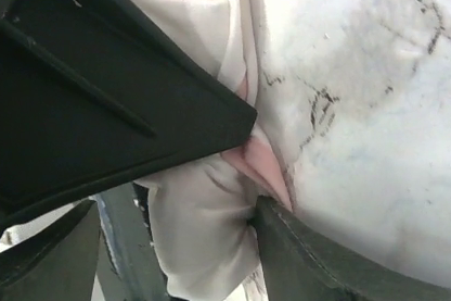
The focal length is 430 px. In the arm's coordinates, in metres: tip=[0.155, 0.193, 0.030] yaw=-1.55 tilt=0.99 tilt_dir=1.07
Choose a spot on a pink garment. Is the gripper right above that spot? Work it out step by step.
Pink garment: at (202, 202)
Going straight down, the gripper lands at: (179, 207)
Offset right in the image ~ 0.014 m
Offset up in the image ~ 0.009 m
Image right, in the arm's axes = (cos(yaw), sin(yaw)) = (cos(-1.55), sin(-1.55)) = (0.021, -1.000)
Image up, in the arm's axes = (-sin(yaw), cos(yaw)) = (1.000, 0.021)
Move = offset right * image right + offset up * image up = 0.014 * (0.021, -1.000) + 0.009 * (1.000, 0.021) = (0.009, -0.014) m
Target = tip + move = (0.155, 0.193) + (0.009, -0.014) = (0.164, 0.179) m
Distance to move = sqrt(0.009**2 + (-0.014)**2) = 0.017 m
Lined up (within 0.02 m)? 0.017 < 0.02, so yes
